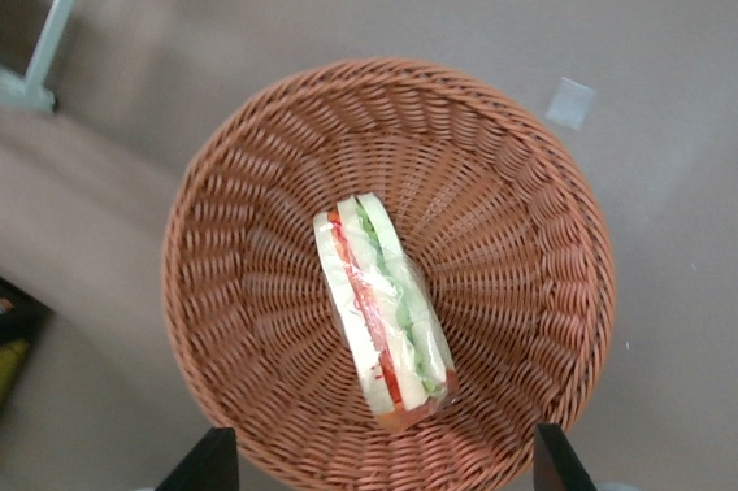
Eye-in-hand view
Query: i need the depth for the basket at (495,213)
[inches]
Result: 13.8
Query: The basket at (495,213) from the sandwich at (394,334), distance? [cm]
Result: 12.1
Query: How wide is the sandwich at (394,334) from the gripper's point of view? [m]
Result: 0.051
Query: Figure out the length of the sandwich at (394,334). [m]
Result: 0.140
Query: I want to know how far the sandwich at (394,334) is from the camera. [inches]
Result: 11.0
